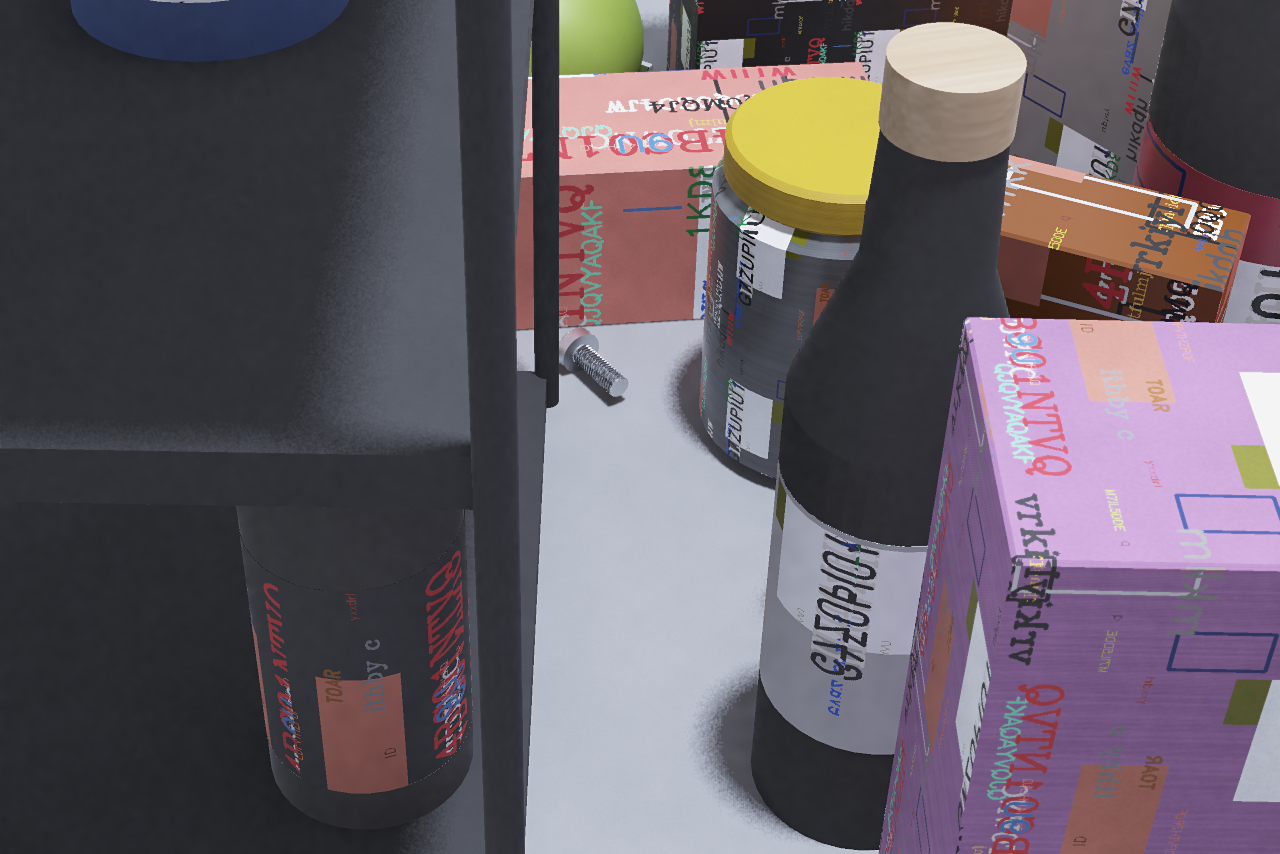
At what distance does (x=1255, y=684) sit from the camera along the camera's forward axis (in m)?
0.364

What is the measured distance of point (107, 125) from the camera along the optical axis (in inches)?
17.57

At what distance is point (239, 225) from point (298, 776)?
184 mm

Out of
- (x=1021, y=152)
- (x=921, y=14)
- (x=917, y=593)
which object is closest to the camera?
(x=917, y=593)

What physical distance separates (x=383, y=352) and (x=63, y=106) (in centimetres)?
11.6

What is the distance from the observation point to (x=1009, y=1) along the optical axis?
804mm

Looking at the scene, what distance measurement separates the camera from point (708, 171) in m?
0.708

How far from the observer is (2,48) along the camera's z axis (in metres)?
0.470

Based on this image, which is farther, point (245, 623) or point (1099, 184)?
point (245, 623)

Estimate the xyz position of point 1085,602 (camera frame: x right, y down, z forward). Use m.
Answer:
(0.076, 0.030, 0.351)

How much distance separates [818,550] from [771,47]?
345mm

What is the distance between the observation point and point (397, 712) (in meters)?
0.524

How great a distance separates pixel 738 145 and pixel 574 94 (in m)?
0.132

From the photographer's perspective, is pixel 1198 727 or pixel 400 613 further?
pixel 400 613

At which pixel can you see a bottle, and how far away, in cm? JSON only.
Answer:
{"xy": [879, 433], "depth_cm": 47.5}

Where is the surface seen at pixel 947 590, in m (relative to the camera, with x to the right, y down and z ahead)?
(0.062, 0.033, 0.411)

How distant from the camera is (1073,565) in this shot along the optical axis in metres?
0.346

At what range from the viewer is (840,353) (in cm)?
47.7
